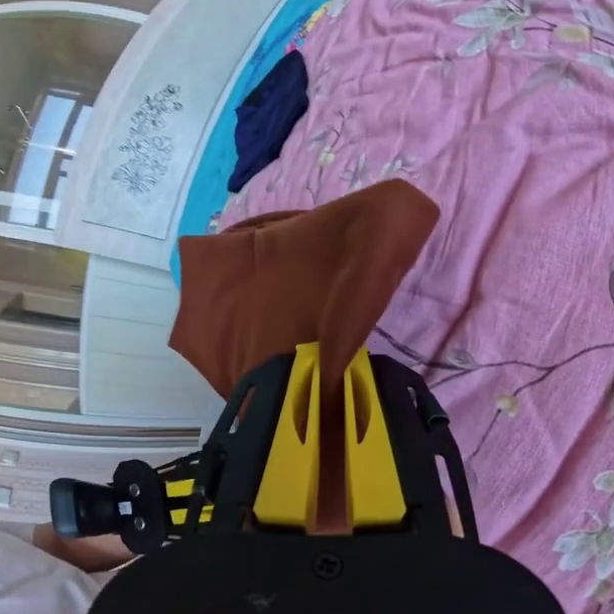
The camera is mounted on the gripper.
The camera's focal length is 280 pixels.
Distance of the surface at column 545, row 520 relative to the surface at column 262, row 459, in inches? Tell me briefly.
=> Around 5.8 inches.
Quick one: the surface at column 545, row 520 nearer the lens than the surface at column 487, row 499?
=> yes
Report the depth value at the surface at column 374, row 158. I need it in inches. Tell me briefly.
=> It's 9.3 inches away.
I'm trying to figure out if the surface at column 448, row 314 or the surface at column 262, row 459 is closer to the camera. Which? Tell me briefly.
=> The surface at column 262, row 459 is the nearer one.
